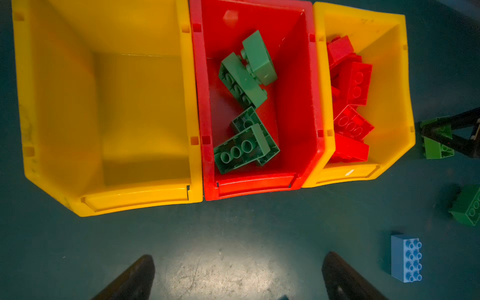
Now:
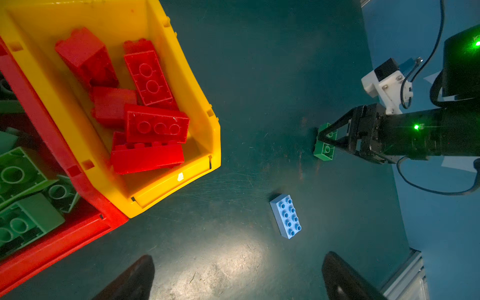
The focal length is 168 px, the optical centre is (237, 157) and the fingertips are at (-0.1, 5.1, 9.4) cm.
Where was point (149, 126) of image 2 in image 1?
[347, 121]
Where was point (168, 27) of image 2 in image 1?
[405, 50]
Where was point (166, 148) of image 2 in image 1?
[358, 144]
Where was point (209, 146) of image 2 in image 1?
[382, 157]
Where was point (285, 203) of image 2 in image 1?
[413, 244]
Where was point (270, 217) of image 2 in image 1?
[386, 250]
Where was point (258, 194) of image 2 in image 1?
[382, 222]
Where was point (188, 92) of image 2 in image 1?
[396, 106]
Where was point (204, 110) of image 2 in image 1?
[408, 125]
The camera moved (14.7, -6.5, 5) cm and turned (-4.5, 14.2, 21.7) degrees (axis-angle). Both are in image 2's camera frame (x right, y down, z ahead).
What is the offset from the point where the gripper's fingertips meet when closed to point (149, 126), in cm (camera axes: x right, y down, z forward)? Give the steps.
Match in image 1: (347, 121)
Lens distortion: small
Without the rotation = (347, 121) rotated by (4.5, -14.2, -21.7) degrees = (277, 84)
Disparity in x = 277 - 149 = 128 px
Pixels from centre = 277 - 237 = 40 px
Depth = (focal length * move right - pixels from centre * move ahead) / disparity = (168 * 14.7 - 40 * 5) / 128 = (2469.6 - 200) / 128 = 2269.6 / 128 = 17.7 cm
Right of the camera ≈ -9.3 cm
Down from the camera ≈ -3.1 cm
Offset = (right, down, depth) - fingertips = (-9.3, -3.1, 17.7) - (-0.1, 5.1, 9.4) = (-9.2, -8.2, 8.3) cm
If I closed now, would that point be between the fingertips? no
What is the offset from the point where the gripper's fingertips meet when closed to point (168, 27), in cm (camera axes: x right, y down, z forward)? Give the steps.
Match in image 1: (405, 50)
Lens distortion: small
Without the rotation = (405, 50) rotated by (4.5, -14.2, -21.7) degrees = (300, 7)
Disparity in x = 300 - 168 = 132 px
Pixels from centre = 300 - 237 = 63 px
Depth = (focal length * move right - pixels from centre * move ahead) / disparity = (168 * 14.7 - 63 * 5) / 132 = (2469.6 - 315) / 132 = 2154.6 / 132 = 16.3 cm
Right of the camera ≈ -6.8 cm
Down from the camera ≈ -11.8 cm
Offset = (right, down, depth) - fingertips = (-6.8, -11.8, 16.3) - (-0.1, 5.1, 9.4) = (-6.7, -16.9, 6.9) cm
If I closed now, would that point be between the fingertips? no
